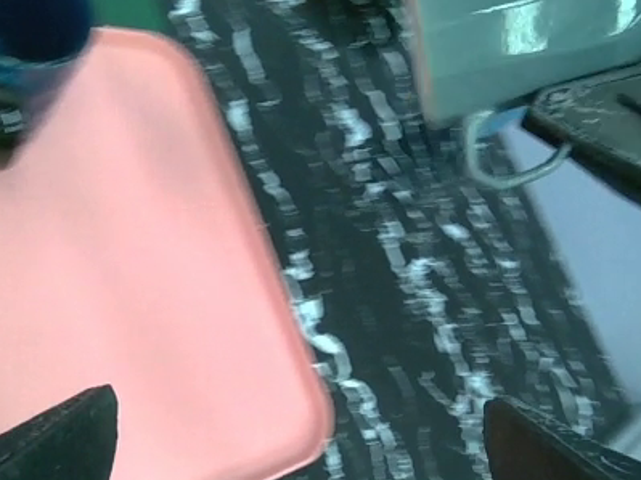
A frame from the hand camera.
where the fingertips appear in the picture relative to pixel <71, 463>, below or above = above
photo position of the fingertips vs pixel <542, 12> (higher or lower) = lower
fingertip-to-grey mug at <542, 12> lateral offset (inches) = 4 right
